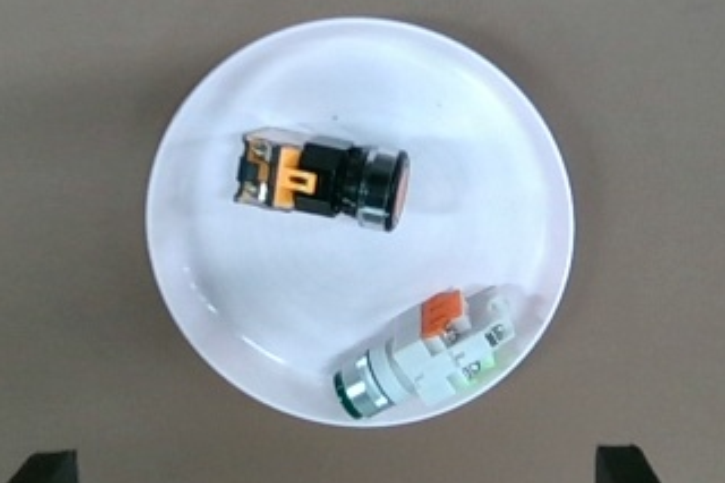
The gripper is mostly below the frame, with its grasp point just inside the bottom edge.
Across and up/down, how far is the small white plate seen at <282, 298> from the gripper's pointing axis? The alignment correction needed for the small white plate seen at <282, 298> in the end effector's frame is 3.8 cm left and 3.8 cm down.
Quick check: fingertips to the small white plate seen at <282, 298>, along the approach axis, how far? In the pointing direction, the distance still to close between the jaws and the small white plate seen at <282, 298> is 23.5 cm.
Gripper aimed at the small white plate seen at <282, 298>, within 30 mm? no
